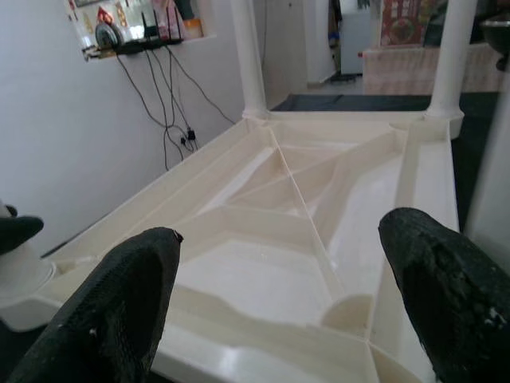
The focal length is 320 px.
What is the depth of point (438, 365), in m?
0.072
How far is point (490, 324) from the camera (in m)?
0.058
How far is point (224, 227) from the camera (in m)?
0.327
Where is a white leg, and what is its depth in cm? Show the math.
Location: (256, 109)
Edges: (239, 60), (259, 58)
Apparent span = √((259 − 239)² + (60 − 58)²) = 20 px
Actual span ≈ 3.9 cm
Distance from the camera = focal length × actual span ÷ apparent span = 320 × 3.9 ÷ 20 = 62.4 cm
